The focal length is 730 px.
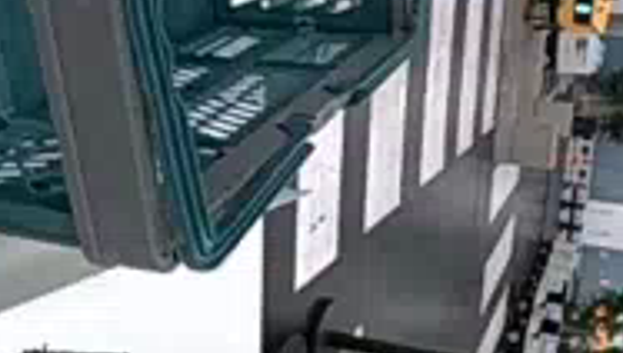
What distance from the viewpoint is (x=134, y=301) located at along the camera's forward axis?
51.6cm

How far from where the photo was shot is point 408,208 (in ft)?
13.15

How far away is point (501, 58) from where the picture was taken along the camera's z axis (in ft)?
20.07

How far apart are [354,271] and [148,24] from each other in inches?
123.10

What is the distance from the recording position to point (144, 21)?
0.23 meters

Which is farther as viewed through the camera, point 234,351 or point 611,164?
point 611,164

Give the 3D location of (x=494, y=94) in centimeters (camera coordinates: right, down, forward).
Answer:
(159.6, -70.9, 611.1)

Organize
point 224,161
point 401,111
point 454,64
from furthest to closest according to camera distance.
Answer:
1. point 454,64
2. point 401,111
3. point 224,161

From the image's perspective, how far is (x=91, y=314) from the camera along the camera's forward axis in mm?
475

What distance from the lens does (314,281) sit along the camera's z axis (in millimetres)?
2871

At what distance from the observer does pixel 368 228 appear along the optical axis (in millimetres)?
3388

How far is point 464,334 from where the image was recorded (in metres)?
6.26

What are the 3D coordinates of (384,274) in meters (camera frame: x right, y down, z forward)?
(0.386, 0.503, 3.723)

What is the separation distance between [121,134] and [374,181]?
317.2cm

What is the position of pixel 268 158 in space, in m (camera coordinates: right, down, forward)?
(-0.018, -0.008, 0.326)

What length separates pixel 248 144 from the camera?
0.34 m

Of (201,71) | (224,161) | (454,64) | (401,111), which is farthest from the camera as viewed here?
(454,64)

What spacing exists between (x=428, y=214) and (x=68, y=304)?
4.06 m

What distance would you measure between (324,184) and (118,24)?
2.60 m

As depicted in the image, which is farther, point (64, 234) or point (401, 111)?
point (401, 111)

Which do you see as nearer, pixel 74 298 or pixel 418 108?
pixel 74 298

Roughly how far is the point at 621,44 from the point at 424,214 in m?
9.70
